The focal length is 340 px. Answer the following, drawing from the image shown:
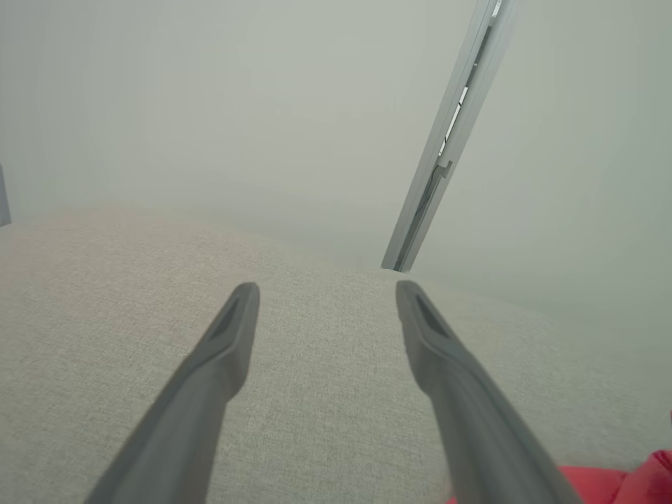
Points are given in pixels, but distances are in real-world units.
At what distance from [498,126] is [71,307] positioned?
0.70m

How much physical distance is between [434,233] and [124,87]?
2.312 feet

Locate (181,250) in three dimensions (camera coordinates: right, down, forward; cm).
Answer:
(-17.7, -0.2, 38.8)

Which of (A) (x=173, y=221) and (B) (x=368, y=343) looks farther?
(A) (x=173, y=221)

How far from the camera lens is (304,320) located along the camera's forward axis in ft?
1.06

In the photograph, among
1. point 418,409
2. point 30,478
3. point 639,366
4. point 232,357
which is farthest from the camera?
point 639,366

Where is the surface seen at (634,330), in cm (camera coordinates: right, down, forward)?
(68.3, 18.1, 78.1)

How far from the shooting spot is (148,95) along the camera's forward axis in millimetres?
664

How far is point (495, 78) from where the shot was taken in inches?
23.98

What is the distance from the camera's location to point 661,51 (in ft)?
1.83

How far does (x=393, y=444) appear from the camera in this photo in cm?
22.9

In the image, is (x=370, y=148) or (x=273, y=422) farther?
(x=370, y=148)

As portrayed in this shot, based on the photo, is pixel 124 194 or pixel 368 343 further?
pixel 124 194

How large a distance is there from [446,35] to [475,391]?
2.209 ft

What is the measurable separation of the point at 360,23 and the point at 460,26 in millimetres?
171

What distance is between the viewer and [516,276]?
0.77 metres

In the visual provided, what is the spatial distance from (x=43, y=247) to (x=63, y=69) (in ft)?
1.79

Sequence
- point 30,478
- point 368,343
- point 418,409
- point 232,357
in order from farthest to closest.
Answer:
point 368,343 > point 418,409 > point 30,478 > point 232,357

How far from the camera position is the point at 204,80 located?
0.64m

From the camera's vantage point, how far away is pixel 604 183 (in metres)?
0.66

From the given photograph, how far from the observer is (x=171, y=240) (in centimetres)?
40.4

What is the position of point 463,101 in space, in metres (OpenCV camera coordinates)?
(0.236, -0.282, 0.636)

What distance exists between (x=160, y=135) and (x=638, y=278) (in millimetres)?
1066
